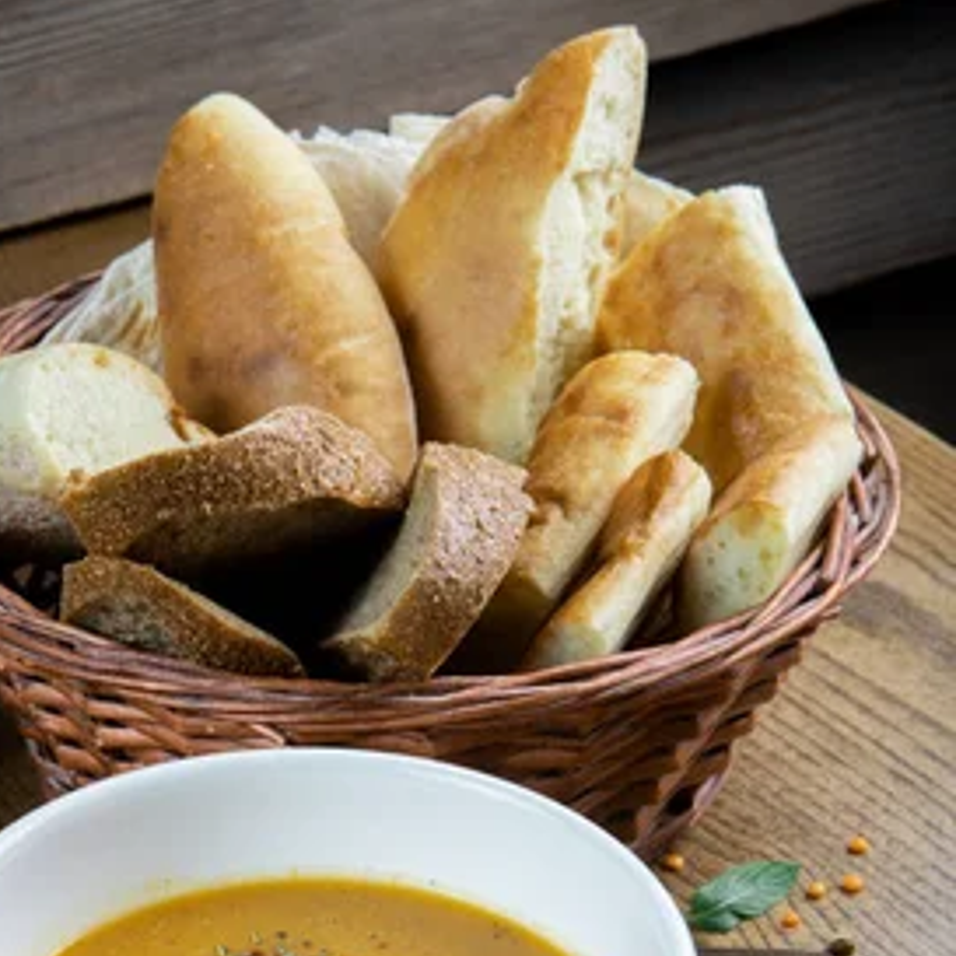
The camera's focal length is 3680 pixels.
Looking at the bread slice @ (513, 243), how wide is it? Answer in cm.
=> about 5.2 cm
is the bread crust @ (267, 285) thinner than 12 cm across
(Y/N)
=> Y
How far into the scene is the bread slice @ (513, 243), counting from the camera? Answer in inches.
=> about 34.5 in
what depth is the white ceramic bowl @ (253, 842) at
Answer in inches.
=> about 30.7 in
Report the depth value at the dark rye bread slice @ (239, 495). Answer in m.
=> about 0.806 m
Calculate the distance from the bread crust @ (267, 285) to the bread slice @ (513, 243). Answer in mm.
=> about 59 mm
